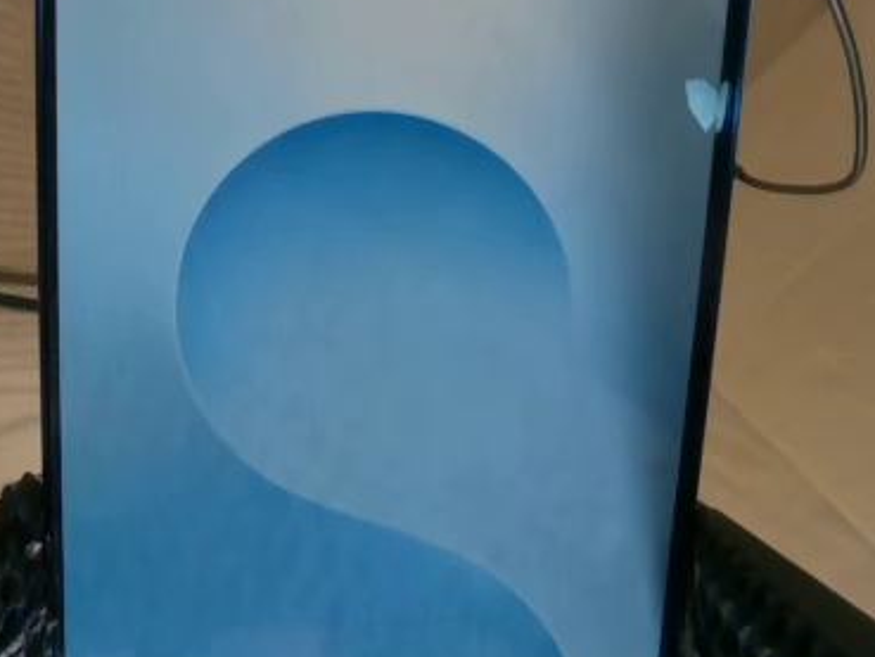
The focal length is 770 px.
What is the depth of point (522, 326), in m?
0.085
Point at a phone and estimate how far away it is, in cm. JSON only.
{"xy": [397, 48], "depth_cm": 8.2}
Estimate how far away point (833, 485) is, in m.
0.727
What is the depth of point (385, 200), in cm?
8.4
